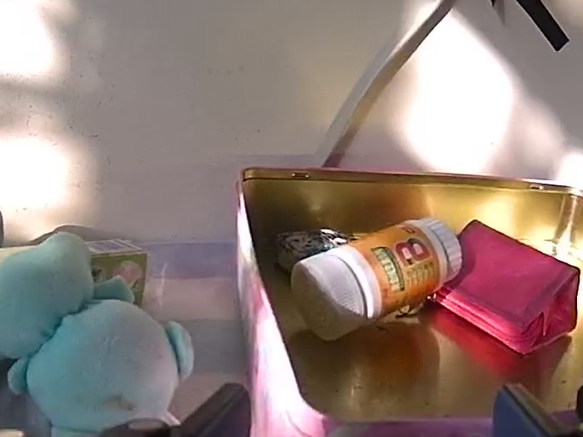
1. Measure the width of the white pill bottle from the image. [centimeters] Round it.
About 5 centimetres
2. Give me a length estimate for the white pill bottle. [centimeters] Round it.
About 11 centimetres
